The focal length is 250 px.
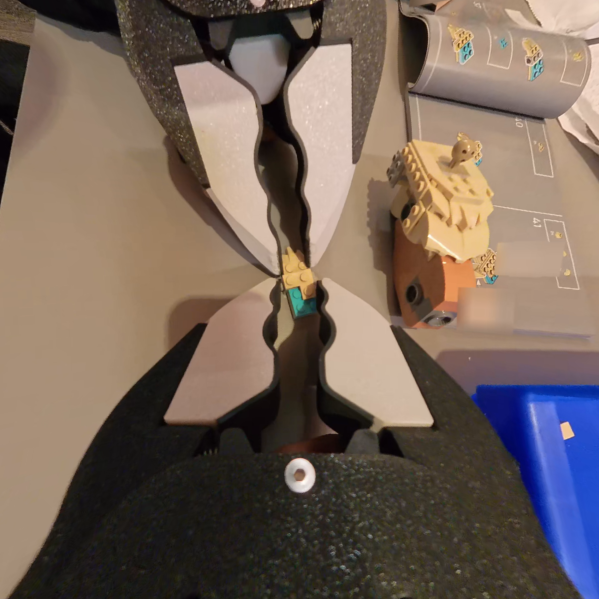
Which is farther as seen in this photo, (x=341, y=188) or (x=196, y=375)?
(x=341, y=188)

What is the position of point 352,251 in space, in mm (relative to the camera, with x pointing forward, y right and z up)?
(167, 35, 31)

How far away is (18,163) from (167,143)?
82 millimetres

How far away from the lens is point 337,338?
0.088 m

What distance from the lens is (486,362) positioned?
0.529ft

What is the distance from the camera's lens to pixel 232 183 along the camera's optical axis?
0.367 ft

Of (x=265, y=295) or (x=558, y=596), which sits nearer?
(x=558, y=596)

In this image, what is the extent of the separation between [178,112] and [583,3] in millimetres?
425

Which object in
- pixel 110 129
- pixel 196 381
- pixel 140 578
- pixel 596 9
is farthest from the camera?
pixel 596 9

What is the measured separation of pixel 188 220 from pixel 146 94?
0.068 m

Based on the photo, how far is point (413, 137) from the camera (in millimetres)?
192

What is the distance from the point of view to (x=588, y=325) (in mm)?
176

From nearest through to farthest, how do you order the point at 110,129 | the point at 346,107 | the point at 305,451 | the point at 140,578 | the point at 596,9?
1. the point at 140,578
2. the point at 346,107
3. the point at 305,451
4. the point at 110,129
5. the point at 596,9

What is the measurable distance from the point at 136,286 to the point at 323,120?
0.126 m

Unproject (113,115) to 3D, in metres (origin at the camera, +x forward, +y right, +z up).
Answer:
(0.164, -0.120, 0.119)

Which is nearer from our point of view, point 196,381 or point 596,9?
point 196,381

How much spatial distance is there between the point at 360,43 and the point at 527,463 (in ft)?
0.578

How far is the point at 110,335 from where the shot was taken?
13.3 cm

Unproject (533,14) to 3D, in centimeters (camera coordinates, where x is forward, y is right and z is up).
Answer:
(26.5, 24.4, 29.6)

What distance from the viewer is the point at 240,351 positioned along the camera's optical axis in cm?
8.3

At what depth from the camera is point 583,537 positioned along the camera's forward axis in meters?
0.093

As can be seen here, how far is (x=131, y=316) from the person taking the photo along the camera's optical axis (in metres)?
0.137

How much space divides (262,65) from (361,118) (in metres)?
0.049
